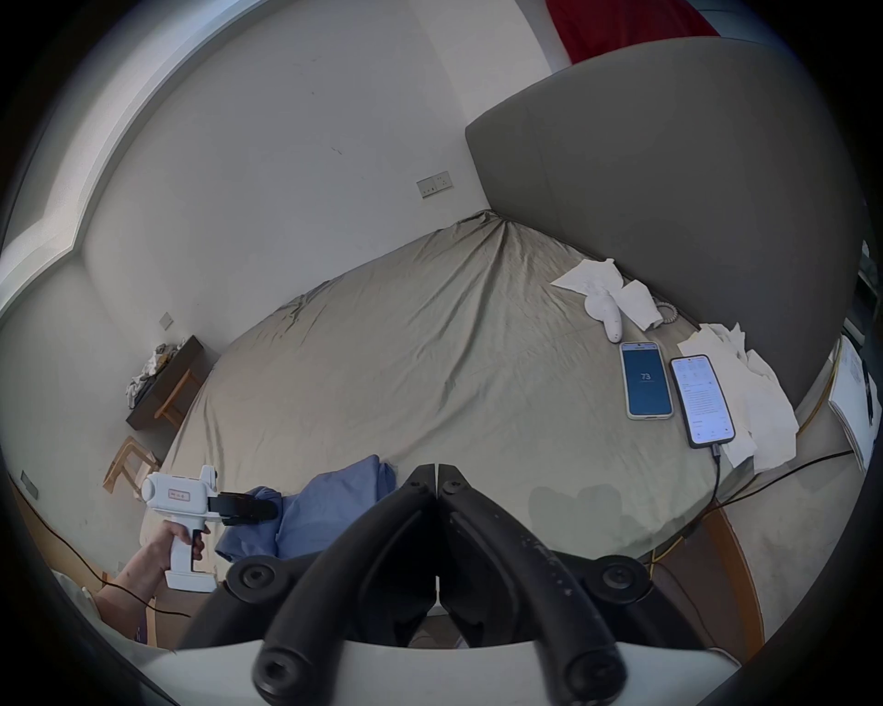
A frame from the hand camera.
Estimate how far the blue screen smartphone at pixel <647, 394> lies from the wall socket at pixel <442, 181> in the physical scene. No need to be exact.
Estimated: 135 cm.

